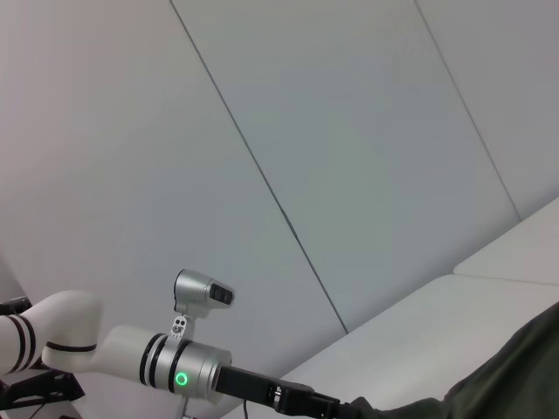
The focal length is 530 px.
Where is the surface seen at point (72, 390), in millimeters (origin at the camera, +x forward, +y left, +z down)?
(1506, 599, 502)

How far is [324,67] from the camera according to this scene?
89.4cm

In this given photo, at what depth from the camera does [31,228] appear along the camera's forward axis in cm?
78.3

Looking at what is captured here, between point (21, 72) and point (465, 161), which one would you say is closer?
point (21, 72)

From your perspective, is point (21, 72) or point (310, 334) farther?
point (310, 334)

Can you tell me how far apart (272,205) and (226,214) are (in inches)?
3.02

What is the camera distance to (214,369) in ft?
1.674

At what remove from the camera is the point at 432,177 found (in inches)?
37.28

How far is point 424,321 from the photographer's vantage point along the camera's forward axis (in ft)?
2.513

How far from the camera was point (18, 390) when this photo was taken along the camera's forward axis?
146.2 centimetres

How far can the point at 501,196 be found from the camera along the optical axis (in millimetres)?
979

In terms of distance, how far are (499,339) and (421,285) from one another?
317 mm

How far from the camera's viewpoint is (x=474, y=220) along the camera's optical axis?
0.965 meters

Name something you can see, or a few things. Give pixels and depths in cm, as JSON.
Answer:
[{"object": "grey panelled wall", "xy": [349, 131], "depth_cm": 90.7}]

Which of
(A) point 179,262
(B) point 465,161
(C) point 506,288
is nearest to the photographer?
(C) point 506,288

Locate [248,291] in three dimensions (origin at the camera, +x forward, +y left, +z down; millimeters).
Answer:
(864, 59, 128)

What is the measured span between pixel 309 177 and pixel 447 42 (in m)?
0.352

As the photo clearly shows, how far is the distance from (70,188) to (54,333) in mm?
338
